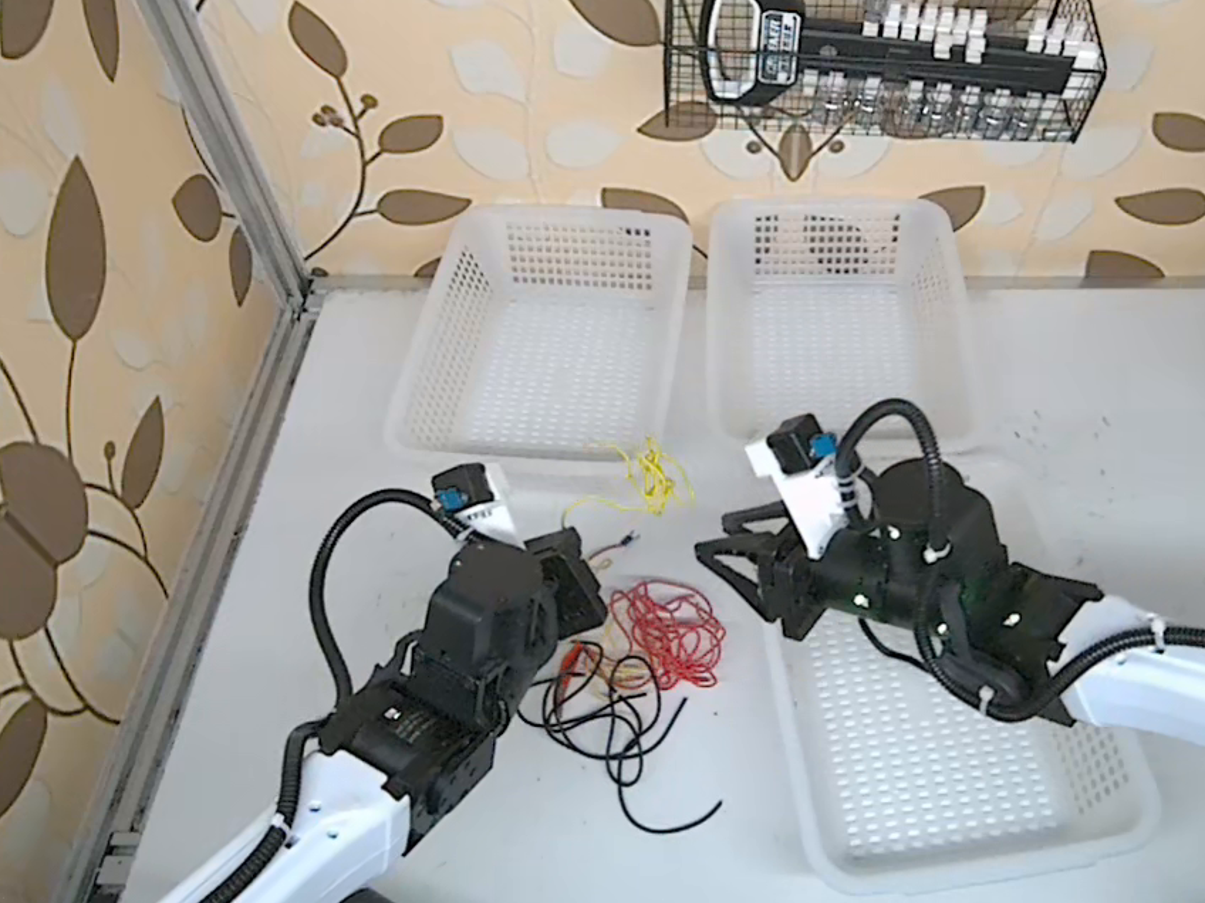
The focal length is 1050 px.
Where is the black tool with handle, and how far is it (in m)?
(759, 46), 0.857 m
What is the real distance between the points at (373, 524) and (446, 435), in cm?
33.1
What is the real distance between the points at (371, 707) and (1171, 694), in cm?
44.3
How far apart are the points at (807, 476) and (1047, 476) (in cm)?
45.7
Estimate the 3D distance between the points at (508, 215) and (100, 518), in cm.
50.4
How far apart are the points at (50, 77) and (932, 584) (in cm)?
79.4
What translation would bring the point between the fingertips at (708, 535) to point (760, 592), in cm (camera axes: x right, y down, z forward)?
3.7, 3.0, -6.8
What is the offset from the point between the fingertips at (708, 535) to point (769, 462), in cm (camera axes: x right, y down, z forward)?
4.2, -6.2, -8.8
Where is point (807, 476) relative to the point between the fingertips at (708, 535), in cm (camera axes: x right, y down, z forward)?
6.7, -5.3, -9.6
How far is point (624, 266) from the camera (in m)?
1.183
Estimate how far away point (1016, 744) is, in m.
0.884
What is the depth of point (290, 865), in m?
0.511
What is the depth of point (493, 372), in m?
1.144
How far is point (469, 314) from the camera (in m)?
1.141
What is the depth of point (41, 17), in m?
0.839
